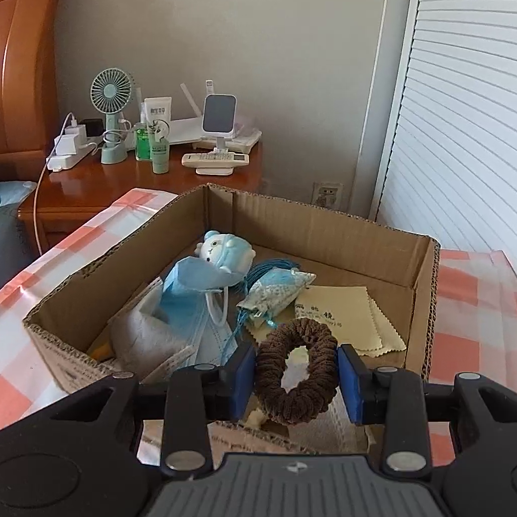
the patterned pouch at column 280, row 291 grip opening: 0.034 meters
the yellow cloth at column 350, row 318 z-depth: 0.322 meters
depth order the small plush toy at column 224, row 248 vs the small fan at column 111, row 115 - farther: the small fan
